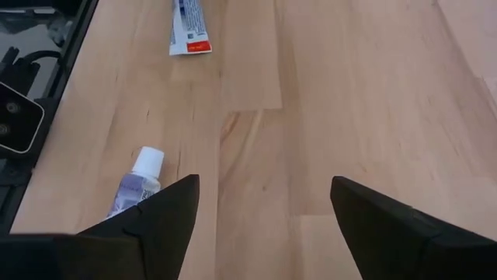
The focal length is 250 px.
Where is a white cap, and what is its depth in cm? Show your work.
Location: (147, 166)
Opposite edges: (145, 174), (152, 148)
Size in pixels = √((152 − 145)² + (174 − 148)²) = 27 px
Physical size ≈ 1.8 cm
Depth = focal length × physical size / size in pixels = 250 × 1.8 / 27 = 16.7 cm
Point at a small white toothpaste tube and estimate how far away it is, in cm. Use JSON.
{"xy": [190, 43], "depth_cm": 22.4}
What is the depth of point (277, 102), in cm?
19.2
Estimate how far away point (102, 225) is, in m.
0.064
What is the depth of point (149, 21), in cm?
25.5
